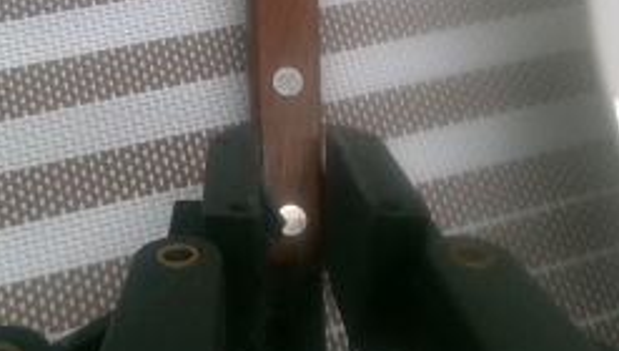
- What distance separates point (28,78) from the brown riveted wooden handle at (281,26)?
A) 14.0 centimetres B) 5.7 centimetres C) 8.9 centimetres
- B)
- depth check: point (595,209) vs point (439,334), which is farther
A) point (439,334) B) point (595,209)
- B)
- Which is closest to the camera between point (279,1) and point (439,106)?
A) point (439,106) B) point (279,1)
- B)
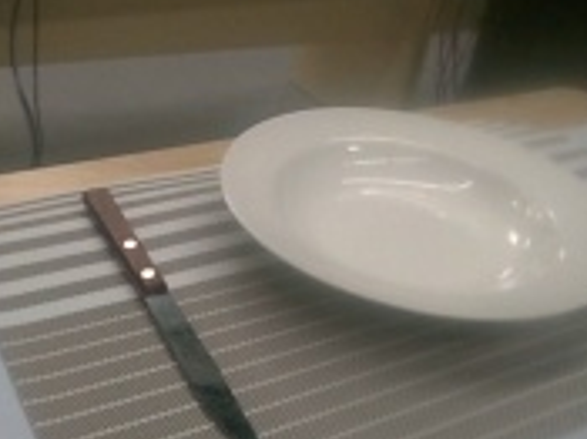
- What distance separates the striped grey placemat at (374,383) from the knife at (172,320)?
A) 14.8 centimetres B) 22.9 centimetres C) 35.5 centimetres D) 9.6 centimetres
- D)
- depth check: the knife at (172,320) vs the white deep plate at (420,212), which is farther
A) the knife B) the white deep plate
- B)
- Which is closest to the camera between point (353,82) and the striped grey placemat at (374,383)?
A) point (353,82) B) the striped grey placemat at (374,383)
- B)
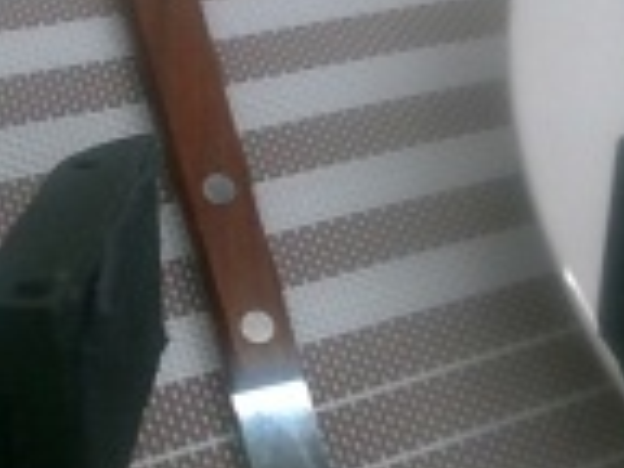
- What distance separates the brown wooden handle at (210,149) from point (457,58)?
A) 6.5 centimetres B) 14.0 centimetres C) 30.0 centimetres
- A)
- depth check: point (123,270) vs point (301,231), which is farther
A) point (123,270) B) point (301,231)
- B)
